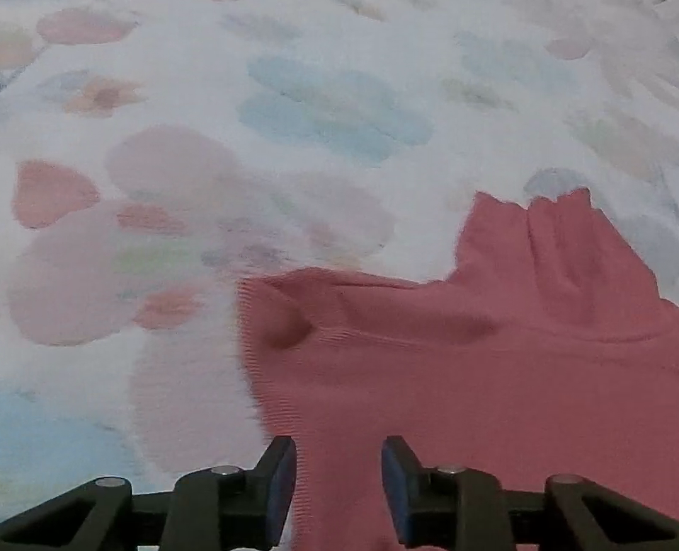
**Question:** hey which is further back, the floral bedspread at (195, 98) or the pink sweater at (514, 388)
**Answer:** floral bedspread

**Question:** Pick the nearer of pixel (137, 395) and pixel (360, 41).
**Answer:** pixel (137, 395)

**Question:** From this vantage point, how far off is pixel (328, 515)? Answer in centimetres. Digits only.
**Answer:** 19

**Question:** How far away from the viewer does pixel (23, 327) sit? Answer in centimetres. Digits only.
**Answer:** 22

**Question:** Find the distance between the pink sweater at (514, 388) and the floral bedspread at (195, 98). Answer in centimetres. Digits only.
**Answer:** 31

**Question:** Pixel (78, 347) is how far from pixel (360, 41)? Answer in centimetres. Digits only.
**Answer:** 41

